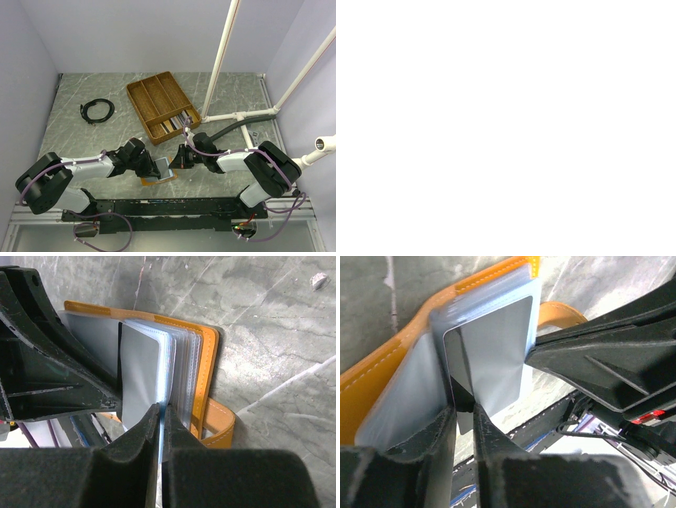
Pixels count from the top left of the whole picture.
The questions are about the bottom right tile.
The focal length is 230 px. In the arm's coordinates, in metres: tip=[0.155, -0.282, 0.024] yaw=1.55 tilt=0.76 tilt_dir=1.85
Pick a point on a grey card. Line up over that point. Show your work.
Grey card: at (496, 351)
Spot straight below the gripper: (450, 395)
Offset right in the picture ≈ 0.020 m
Offset up in the picture ≈ 0.035 m
Picture right, in the arm's axes = (cos(yaw), sin(yaw)) = (cos(1.55), sin(1.55)) = (0.021, 1.000)
Picture up, in the arm's axes = (-sin(yaw), cos(yaw)) = (-1.000, 0.021)
Move = offset right × picture right + offset up × picture up = 0.020 × (0.021, 1.000) + 0.035 × (-1.000, 0.021) = (-0.035, 0.021) m
New position = tip + move = (0.155, -0.282) + (-0.035, 0.021) = (0.120, -0.261) m
Distance to move = √((-0.035)² + 0.021²) = 0.041 m
Lined up before moving (within 0.02 m)? 0.041 ≥ 0.02, so no
